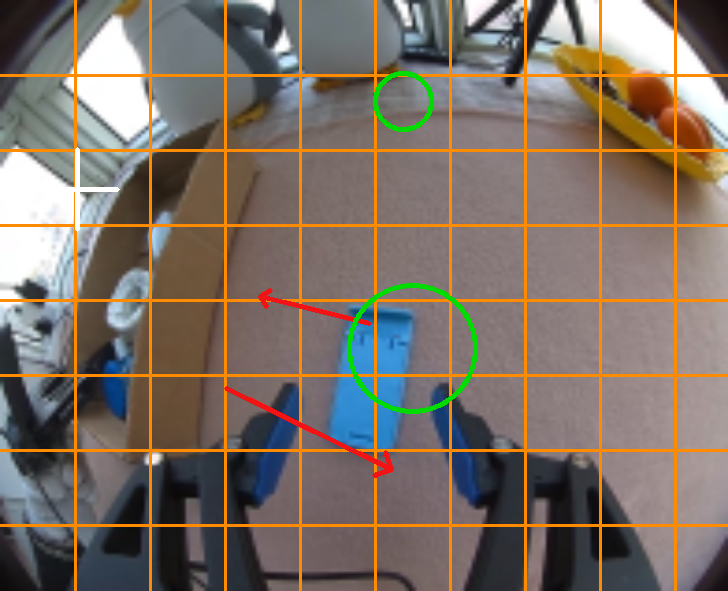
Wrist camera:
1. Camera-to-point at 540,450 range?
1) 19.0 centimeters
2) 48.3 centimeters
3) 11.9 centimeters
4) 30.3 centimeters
3
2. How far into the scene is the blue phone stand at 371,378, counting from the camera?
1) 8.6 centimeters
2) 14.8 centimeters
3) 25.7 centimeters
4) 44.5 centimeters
2
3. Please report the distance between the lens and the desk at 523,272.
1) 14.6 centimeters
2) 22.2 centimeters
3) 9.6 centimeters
1
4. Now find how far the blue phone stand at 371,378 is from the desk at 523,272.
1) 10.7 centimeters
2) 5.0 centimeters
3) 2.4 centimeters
1
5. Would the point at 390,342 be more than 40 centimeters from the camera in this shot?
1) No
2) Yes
1
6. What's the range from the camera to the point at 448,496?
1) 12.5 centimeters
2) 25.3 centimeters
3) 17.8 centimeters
1
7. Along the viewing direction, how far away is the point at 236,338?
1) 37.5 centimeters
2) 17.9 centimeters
2
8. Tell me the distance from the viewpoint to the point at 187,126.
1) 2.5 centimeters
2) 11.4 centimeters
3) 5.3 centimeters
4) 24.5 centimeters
4
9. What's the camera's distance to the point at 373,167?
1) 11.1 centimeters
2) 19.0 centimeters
2
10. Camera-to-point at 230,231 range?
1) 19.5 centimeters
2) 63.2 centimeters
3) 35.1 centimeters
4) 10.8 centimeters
1
